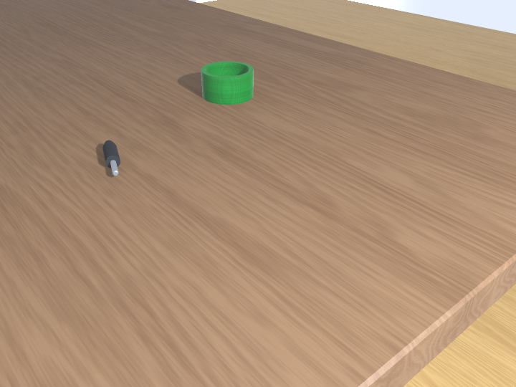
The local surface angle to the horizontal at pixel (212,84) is 90 degrees.
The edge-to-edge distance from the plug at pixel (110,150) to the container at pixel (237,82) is 0.118 m.
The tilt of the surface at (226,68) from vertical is 0 degrees.
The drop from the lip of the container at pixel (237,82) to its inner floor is 0.024 m.
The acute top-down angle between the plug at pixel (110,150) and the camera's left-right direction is 70 degrees.
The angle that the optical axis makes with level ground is 32 degrees.
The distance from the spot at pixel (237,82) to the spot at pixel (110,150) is 0.147 m.
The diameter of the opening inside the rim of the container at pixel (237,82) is 0.041 m.
